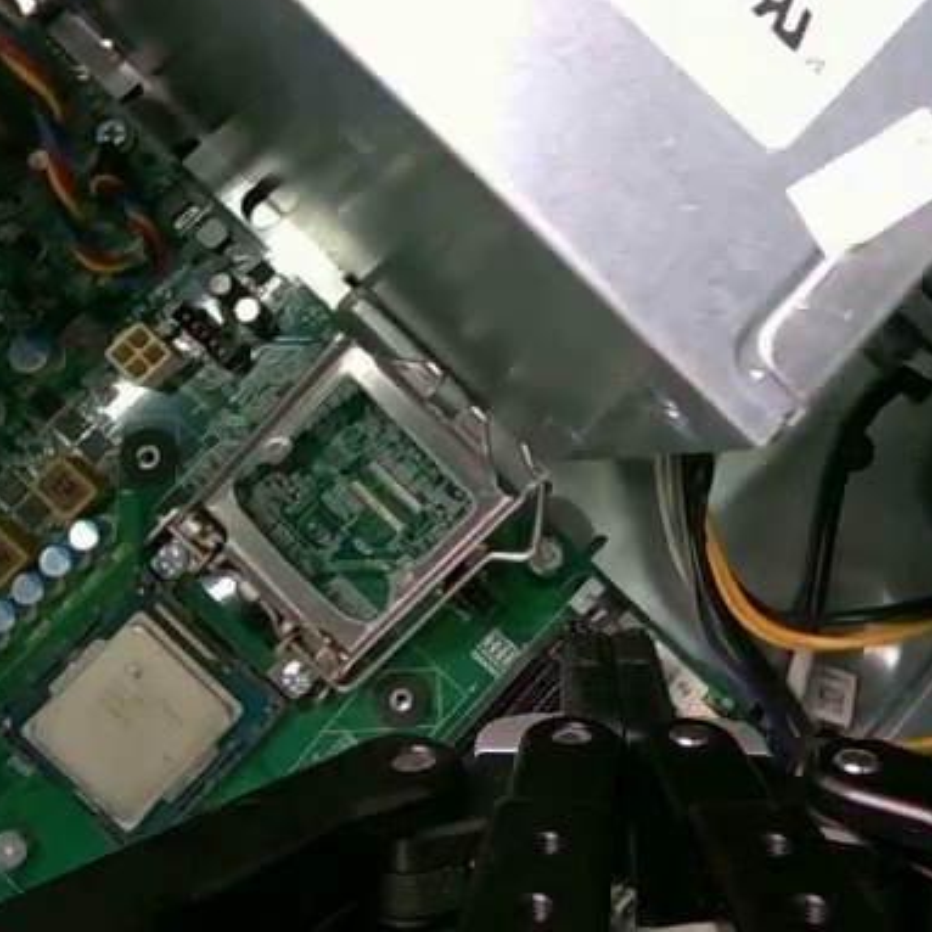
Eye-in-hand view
> If the photo were flipped upside down, which of the cpu or the silver power supply would end up nearer the bottom edge?
the silver power supply
> If the gripper always grabs whichever remaining object is closest to the camera, would it grab the cpu later than the silver power supply?
yes
> Suppose the image is mirrored top-to-bottom; is the cpu then positioned lower in it than the silver power supply?
no
> Which direction, right or left as seen in the image, should the silver power supply be nudged to get it closer to the cpu?
left
> If the arm reached for the image centre instead of the cpu, which way would it need to shift to reach the cpu, right or left?
left
> If both were identical tools, which would look larger to this wrist camera, the silver power supply or the cpu?
the silver power supply
